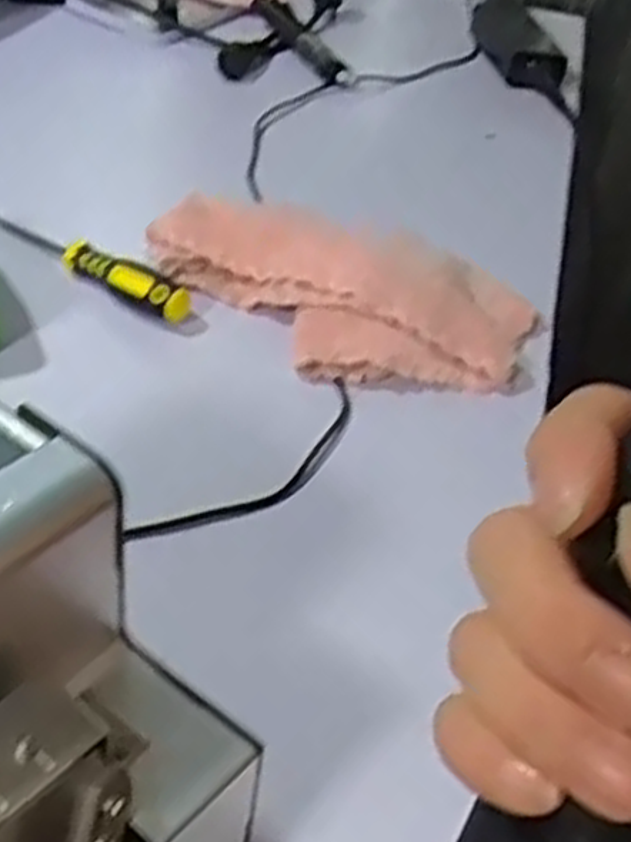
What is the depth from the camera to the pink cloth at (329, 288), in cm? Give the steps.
Edge pixels: (146, 233), (535, 329)
Physical size across the line of sight ≈ 22.2 cm
Size in pixels = √((535 - 146)² + (329 - 233)²) = 401 px
Focal length ≈ 1070 px
Depth = focal length · physical size / size in pixels = 1070 · 22.2 / 401 = 59.2 cm
